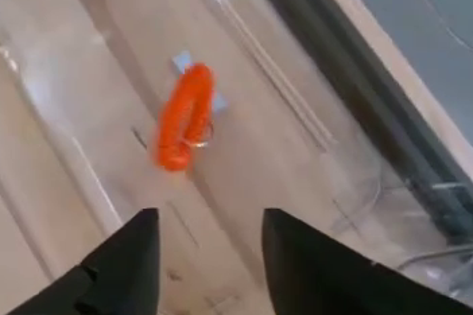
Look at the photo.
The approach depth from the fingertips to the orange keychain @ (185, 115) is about 4.8 inches.
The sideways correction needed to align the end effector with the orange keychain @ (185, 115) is 0.2 inches to the left.
